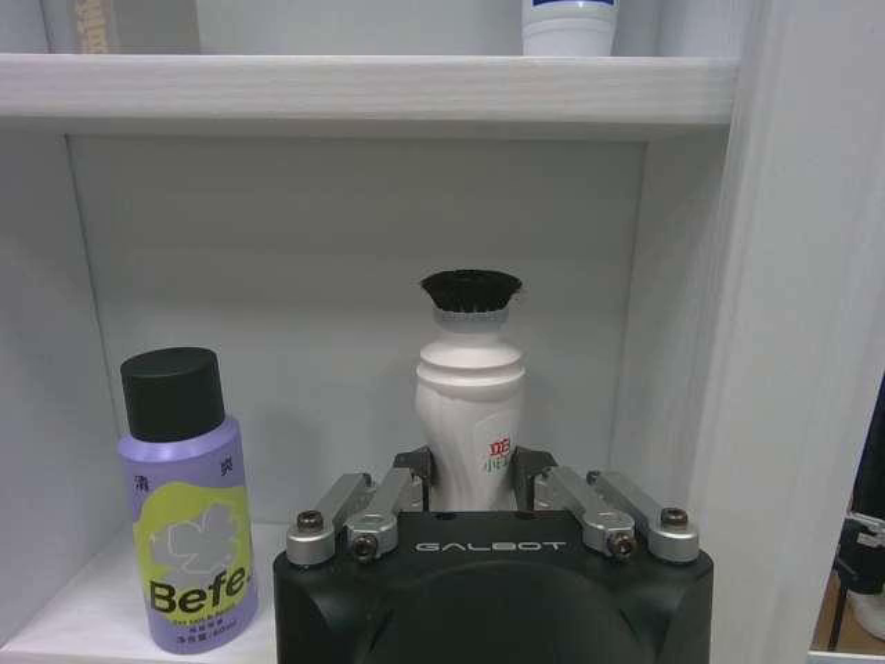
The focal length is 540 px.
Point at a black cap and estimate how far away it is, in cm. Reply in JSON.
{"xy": [170, 383], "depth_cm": 19.8}
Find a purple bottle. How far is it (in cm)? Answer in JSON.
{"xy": [183, 448], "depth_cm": 20.2}
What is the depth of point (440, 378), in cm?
18.7
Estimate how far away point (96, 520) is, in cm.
27.4
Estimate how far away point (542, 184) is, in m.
0.248
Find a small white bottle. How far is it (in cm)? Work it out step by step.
Location: (575, 28)
Edges: (523, 28), (614, 28)
Size in pixels = 614 - 523 = 91 px
Physical size ≈ 3.2 cm
Distance from the camera = focal length × physical size / size in pixels = 540 × 3.2 / 91 = 19.0 cm
